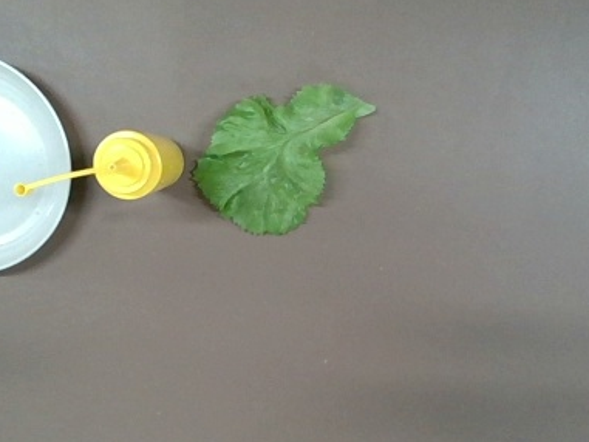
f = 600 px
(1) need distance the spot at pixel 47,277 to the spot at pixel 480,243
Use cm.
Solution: approx. 41.5 centimeters
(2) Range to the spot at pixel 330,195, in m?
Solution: approx. 0.567 meters
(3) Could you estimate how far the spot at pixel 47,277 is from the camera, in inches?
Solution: approx. 22.2 inches
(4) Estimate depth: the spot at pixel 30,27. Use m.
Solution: approx. 0.539 meters
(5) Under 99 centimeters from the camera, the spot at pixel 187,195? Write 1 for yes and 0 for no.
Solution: 1
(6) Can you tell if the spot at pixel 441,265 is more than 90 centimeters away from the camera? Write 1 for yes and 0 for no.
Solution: 0
